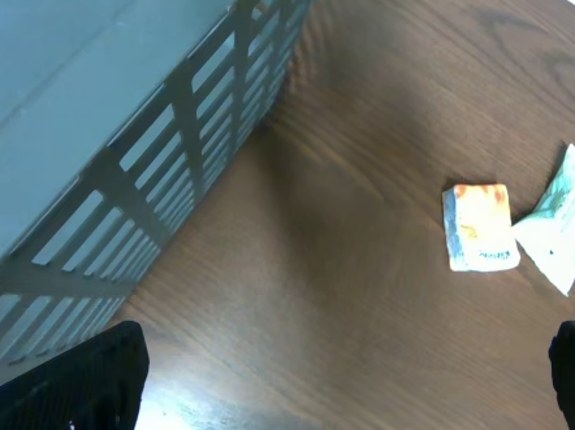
Is it true that the part of the grey slatted basket near [91, 220] is anywhere but the right half of the image?

yes

Suppose the photo fades out column by column, beginning on the right. Is the grey slatted basket near [91, 220] gone before the middle of the picture?

no

